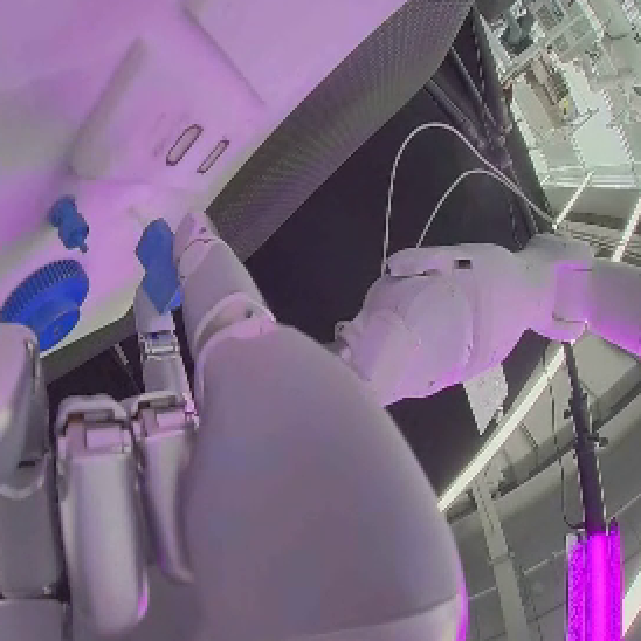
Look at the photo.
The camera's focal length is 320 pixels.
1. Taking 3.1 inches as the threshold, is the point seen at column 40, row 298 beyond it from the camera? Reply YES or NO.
YES
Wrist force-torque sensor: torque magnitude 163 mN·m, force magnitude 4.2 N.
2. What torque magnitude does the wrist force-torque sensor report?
163 mN·m.
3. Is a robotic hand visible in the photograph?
Yes, a pale robotic hand is visible in the foreground.
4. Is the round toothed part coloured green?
No, it is blue.
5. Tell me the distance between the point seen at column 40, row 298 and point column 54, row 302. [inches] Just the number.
0.4
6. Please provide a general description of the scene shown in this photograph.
A pale robotic hand in the foreground holds a small blue part near a light-coloured surface, on which other blue parts, including a toothed round one, are located. A second pale robotic arm extends in from the right, with thin white cables above it. The background contains dark panels, bright strips of light and a glowing magenta object, and a pink-purple tint covers much of the view.
